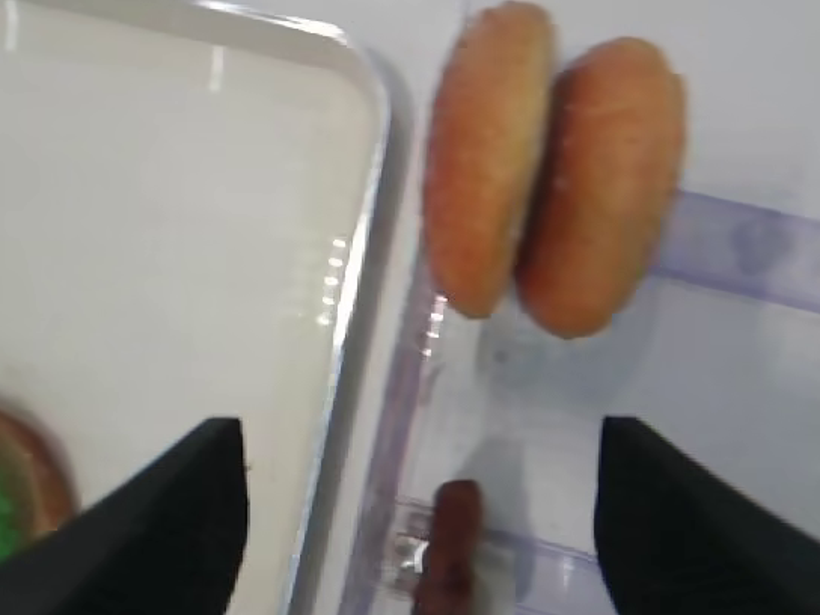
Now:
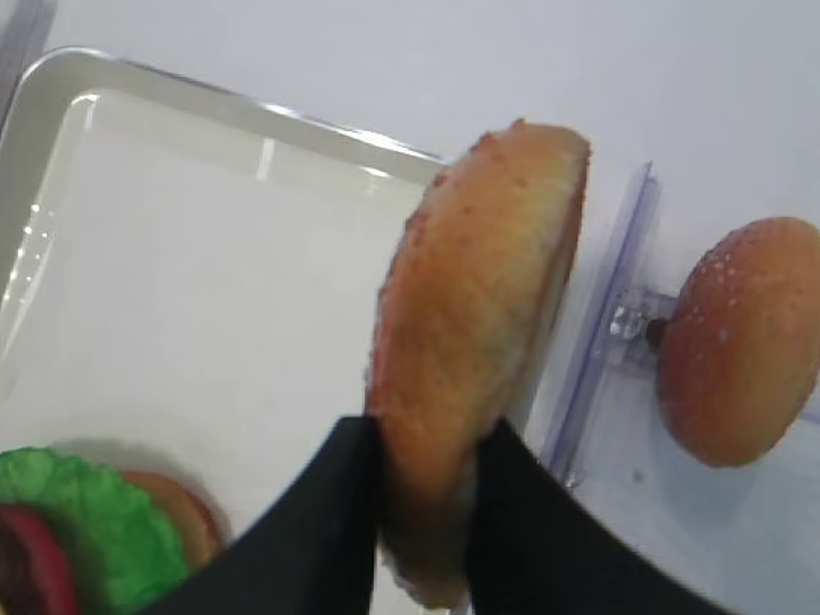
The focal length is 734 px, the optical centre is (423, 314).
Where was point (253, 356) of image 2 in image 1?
[67, 260]
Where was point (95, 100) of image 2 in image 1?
out of view
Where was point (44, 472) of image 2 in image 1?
out of view
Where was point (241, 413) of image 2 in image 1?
[62, 327]
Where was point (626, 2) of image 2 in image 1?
out of view
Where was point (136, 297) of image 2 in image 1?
out of view
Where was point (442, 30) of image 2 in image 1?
out of view
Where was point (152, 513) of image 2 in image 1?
out of view
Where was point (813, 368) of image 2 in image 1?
[655, 211]
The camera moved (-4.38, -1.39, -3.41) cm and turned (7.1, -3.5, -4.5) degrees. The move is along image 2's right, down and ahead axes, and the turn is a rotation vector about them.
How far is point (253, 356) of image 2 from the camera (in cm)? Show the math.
Match in image 1: (67, 260)
Lens distortion: small
Corrected for the turn = (67, 260) rotated by (-7.1, 3.5, 4.5) degrees = (124, 326)
Shift in x = 124 - 253 = -129 px
Pixels from centre = 124 - 423 = -299 px
Depth = (focal length · move right - pixels from centre · move ahead) / shift = (734 · (-4.38) - (-299) · (-3.41)) / (-129) = (-3214.92 - 1019.59) / (-129) = -4234.51 / (-129) = 32.8 cm
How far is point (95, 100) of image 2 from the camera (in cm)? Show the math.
Match in image 1: out of view, so can't triangulate
Depth ≈ 34.7 cm
